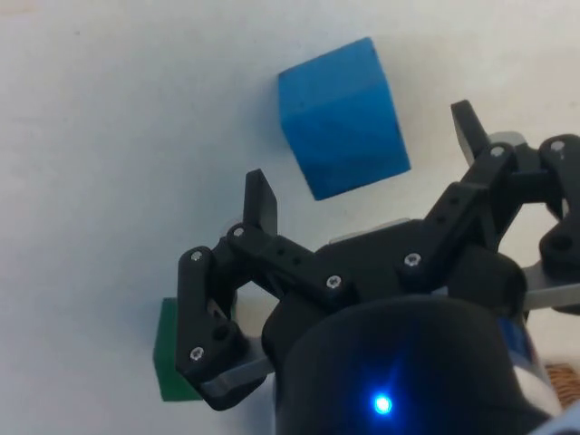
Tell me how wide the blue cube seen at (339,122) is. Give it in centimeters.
Looks like 5 centimeters.

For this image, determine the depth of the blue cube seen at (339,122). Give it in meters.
I'd say 0.24 meters.

